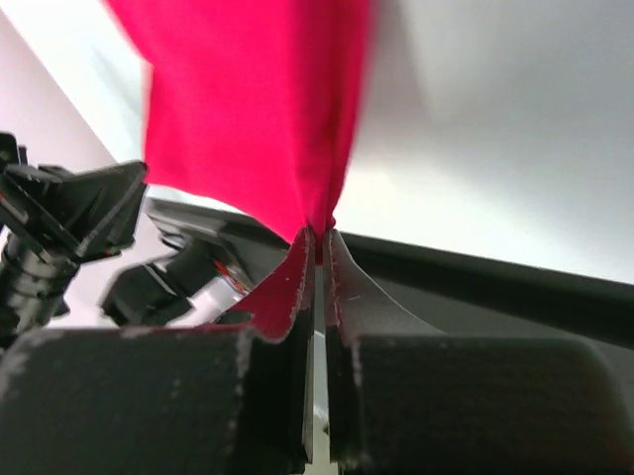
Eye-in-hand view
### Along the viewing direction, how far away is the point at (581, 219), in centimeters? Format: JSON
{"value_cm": 15.3}

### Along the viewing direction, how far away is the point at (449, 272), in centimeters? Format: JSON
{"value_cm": 22.1}

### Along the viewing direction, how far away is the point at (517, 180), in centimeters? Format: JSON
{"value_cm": 16.2}

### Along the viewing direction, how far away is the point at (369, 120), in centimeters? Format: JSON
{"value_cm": 19.7}

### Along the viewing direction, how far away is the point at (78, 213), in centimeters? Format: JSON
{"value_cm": 32.2}

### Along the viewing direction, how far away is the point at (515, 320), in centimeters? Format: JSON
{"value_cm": 20.2}

